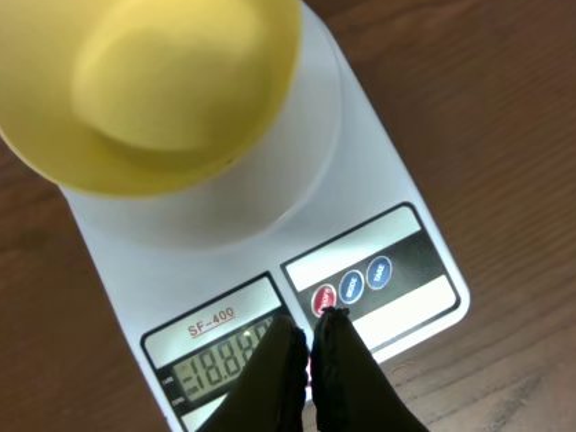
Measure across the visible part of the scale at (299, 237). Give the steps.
Actual size ~ 15.1 cm
Edges: (112, 304), (398, 154)
Size in pixels = sqrt((398 - 112)**2 + (304 - 154)**2) = 323 px
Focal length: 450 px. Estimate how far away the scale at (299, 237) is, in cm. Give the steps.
Depth = focal length * actual size / size in pixels = 450 * 15.1 / 323 = 21.0 cm
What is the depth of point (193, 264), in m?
0.208
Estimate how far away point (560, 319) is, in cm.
22.1
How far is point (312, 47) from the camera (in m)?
0.207
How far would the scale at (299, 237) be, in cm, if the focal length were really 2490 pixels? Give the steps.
Depth = focal length * actual size / size in pixels = 2490 * 15.1 / 323 = 116.4 cm
